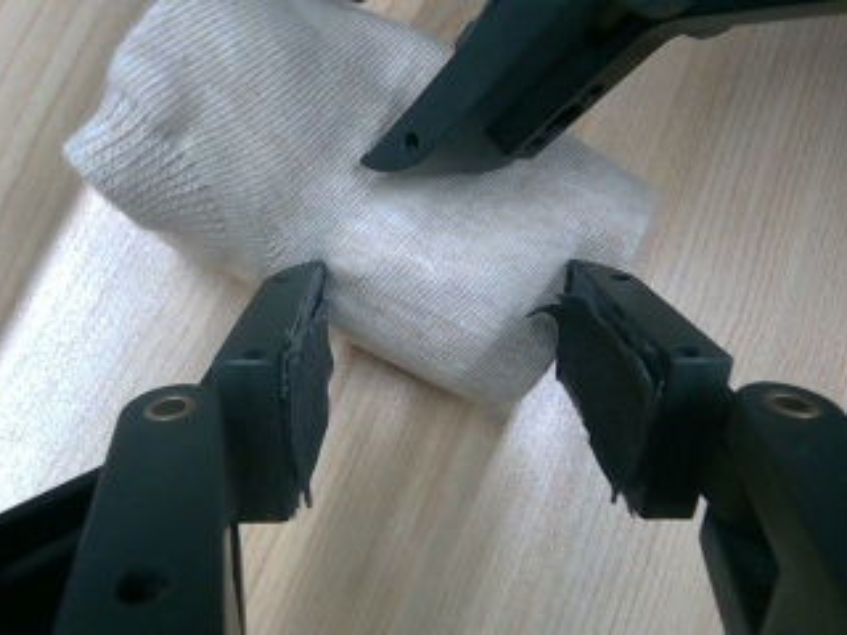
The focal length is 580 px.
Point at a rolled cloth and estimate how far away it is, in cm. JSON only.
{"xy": [374, 223], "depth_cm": 9.7}
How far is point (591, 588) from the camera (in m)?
0.12
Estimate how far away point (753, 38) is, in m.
0.14
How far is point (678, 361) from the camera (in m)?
0.07
